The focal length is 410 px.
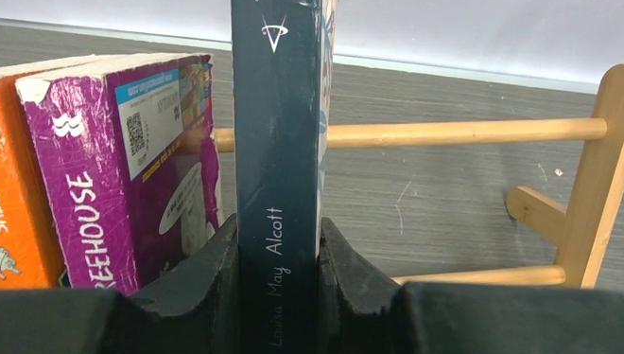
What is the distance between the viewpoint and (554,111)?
1.497ft

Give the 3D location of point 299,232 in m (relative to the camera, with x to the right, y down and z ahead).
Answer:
(-0.003, 0.014, 0.107)

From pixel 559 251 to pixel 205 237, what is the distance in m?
0.275

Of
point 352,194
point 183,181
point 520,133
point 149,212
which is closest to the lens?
point 149,212

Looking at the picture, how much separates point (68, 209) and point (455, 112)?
15.69 inches

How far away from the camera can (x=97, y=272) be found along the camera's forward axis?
0.121 m

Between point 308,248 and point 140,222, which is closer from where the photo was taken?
point 308,248

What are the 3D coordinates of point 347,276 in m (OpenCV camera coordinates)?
(0.008, 0.022, 0.089)

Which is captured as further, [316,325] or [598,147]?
[598,147]

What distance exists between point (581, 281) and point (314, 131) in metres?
0.303

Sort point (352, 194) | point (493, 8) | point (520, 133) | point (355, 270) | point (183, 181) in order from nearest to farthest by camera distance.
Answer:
point (355, 270) < point (183, 181) < point (520, 133) < point (352, 194) < point (493, 8)

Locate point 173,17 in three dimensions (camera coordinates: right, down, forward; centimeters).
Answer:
(-14.8, -17.1, 42.7)

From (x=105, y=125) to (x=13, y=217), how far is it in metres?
0.039

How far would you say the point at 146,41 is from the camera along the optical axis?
0.432m

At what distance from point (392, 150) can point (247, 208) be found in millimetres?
318

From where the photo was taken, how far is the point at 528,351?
1.28 inches

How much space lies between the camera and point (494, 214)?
392 mm

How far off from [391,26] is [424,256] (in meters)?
0.239

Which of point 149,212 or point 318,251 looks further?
point 149,212

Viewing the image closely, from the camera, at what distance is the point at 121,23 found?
16.98 inches

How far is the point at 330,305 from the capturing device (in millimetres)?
81

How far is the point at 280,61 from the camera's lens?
96 millimetres

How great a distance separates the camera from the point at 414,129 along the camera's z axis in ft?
0.870
